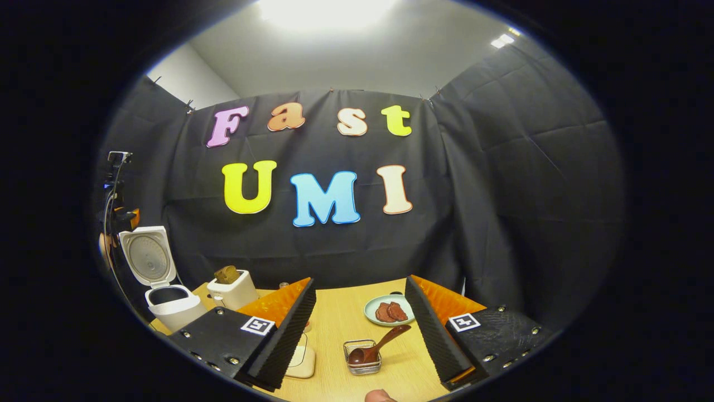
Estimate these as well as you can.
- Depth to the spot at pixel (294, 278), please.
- 33.7 in
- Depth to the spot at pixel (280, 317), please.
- 3.1 in
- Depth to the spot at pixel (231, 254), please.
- 31.6 in
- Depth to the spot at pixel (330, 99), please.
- 39.8 in
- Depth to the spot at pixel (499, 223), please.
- 25.0 in
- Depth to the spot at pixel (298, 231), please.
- 34.7 in
